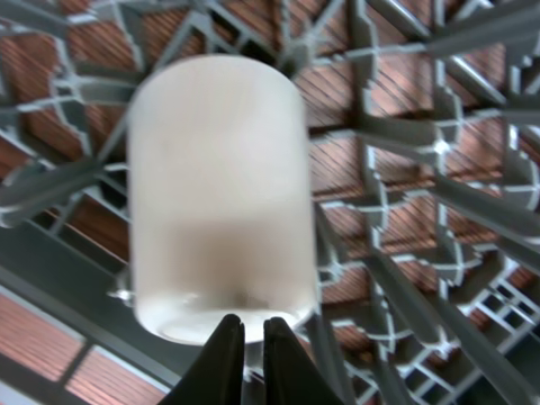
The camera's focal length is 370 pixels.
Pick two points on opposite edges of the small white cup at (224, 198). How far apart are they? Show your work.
Physical size ≈ 6.2 cm
Opposite edges: (130, 203), (311, 195)
Size in the image = √((311 - 130)² + (203 - 195)²) = 181 px
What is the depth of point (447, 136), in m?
0.177
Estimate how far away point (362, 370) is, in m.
0.231
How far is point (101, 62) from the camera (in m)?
0.195
